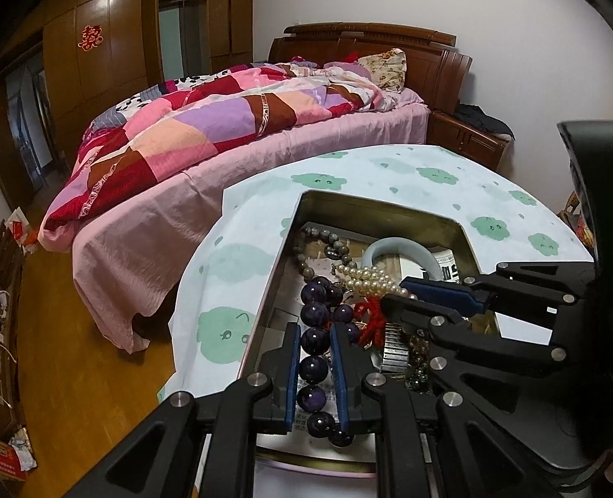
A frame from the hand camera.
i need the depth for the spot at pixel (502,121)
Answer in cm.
123.2 cm
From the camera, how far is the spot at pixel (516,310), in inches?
3.9 in
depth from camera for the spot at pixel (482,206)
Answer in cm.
29.9 cm
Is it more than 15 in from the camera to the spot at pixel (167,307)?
yes
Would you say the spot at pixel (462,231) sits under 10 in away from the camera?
yes
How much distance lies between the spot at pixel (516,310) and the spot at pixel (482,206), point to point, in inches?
10.3 in
